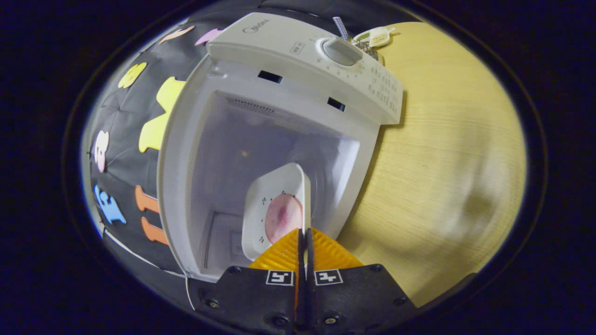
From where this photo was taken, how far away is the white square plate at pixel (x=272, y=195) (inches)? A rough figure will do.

8 in

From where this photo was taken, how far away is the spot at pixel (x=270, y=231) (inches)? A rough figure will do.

7 in

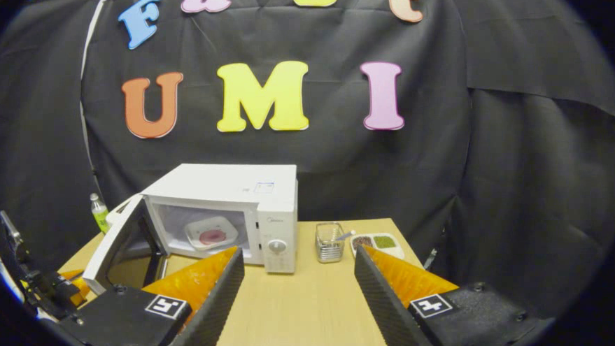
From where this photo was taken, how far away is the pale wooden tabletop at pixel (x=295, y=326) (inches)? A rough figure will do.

16 in

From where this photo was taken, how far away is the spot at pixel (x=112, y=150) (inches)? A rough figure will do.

27 in

